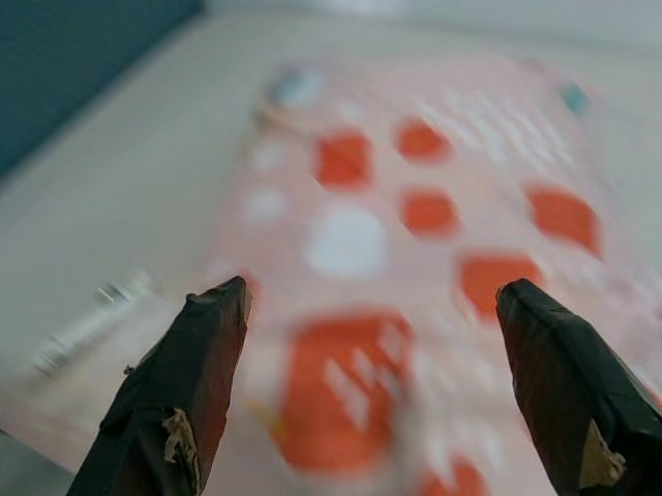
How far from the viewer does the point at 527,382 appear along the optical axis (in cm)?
9.0

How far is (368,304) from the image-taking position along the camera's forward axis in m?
0.229

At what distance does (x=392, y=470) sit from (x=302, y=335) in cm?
7.6

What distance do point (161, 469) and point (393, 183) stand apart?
0.810ft

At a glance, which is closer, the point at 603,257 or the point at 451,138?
the point at 603,257

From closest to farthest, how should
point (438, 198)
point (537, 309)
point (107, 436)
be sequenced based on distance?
point (107, 436)
point (537, 309)
point (438, 198)

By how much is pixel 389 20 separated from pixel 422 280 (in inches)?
29.57

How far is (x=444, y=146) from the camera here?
31.4 centimetres

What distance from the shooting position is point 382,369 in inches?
8.16

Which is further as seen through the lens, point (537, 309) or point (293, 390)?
point (293, 390)

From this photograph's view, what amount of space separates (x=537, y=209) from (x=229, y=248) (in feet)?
0.686

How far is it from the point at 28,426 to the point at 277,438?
276 millimetres

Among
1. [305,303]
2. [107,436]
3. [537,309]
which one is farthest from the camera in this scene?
[305,303]

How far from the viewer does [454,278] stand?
239mm

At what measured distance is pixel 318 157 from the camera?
316mm

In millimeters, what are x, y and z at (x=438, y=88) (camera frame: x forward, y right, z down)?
(375, 95, -137)

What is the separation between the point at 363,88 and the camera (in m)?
0.383

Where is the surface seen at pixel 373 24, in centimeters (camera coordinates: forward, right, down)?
(81.8, 8.2, -42.4)

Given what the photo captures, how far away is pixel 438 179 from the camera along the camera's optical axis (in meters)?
0.291

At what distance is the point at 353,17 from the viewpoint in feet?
2.753

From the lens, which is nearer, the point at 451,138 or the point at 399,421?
the point at 399,421

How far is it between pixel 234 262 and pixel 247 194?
69 millimetres

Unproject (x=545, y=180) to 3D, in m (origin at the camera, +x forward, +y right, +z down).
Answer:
(0.296, 0.150, -0.043)
